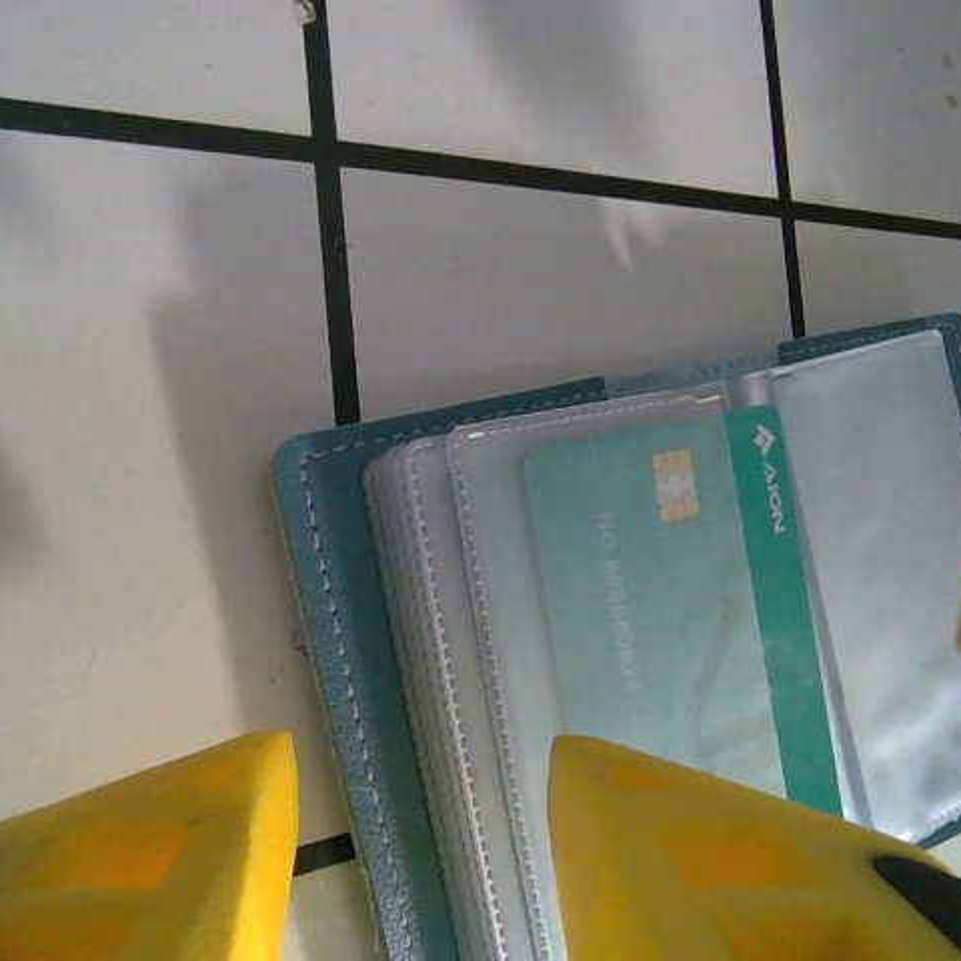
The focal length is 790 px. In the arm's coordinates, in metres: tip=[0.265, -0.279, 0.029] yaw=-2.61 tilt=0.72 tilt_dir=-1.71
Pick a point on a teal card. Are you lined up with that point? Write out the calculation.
Teal card: pixel (653, 603)
Where the gripper would land if lowered vertically: (367, 746)
Offset right in the picture ≈ 0.047 m
Offset up in the picture ≈ 0.019 m
Picture right, in the arm's axes = (cos(yaw), sin(yaw)) = (cos(-2.61), sin(-2.61)) = (-0.862, -0.507)
Picture up, in the arm's axes = (-sin(yaw), cos(yaw)) = (0.507, -0.862)
Move = offset right * picture right + offset up * picture up = 0.047 * (-0.862, -0.507) + 0.019 * (0.507, -0.862) = (-0.031, -0.040) m
Goal = tip + move = (0.265, -0.279) + (-0.031, -0.040) = (0.234, -0.319) m
Length of the move = sqrt((-0.031)^2 + (-0.040)^2) = 0.051 m
Lined up (within 0.02 m)? 0.051 >= 0.02, so no
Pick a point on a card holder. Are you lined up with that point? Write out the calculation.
Card holder: pixel (317, 603)
Where the gripper would land if lowered vertically: (367, 746)
Offset right in the picture ≈ -0.008 m
Offset up in the picture ≈ 0.020 m
Picture right, in the arm's axes = (cos(yaw), sin(yaw)) = (cos(-2.61), sin(-2.61)) = (-0.862, -0.507)
Picture up, in the arm's axes = (-sin(yaw), cos(yaw)) = (0.507, -0.862)
Move = offset right * picture right + offset up * picture up = -0.008 * (-0.862, -0.507) + 0.020 * (0.507, -0.862) = (0.017, -0.013) m
Goal = tip + move = (0.265, -0.279) + (0.017, -0.013) = (0.282, -0.292) m
Length of the move = sqrt(0.017^2 + (-0.013)^2) = 0.021 m
Lined up (within 0.02 m)? 0.021 >= 0.02, so no
